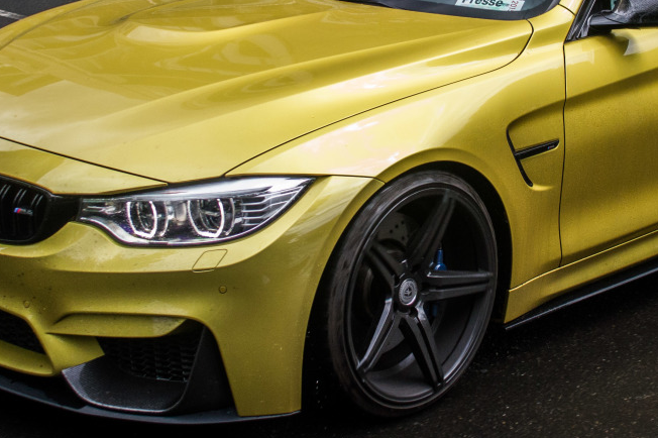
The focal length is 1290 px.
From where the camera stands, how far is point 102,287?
3.17 metres

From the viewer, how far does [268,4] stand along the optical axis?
4.27 meters

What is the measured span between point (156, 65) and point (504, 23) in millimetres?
1056

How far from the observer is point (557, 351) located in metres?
4.18

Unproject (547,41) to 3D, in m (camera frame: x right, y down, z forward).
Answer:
(0.66, -0.54, 3.86)

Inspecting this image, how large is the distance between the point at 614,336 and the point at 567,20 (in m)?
1.09

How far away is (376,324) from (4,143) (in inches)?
42.7

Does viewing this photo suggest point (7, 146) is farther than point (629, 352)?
No

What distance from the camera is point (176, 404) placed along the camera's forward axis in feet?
10.7

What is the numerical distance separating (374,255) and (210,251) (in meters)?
0.49

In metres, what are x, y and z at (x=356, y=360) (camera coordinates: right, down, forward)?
(0.07, 0.37, 3.45)

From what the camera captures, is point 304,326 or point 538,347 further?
point 538,347

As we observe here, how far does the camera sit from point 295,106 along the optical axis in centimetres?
335

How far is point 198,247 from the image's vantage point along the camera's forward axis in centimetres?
314

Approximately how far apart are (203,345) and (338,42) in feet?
3.40

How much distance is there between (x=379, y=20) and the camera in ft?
13.1

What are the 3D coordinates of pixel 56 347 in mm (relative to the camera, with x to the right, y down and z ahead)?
(-674, 316, 3268)

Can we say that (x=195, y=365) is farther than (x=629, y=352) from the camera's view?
No

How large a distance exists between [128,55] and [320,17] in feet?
2.07

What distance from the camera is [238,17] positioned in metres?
4.11

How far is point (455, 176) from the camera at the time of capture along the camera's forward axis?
357 centimetres
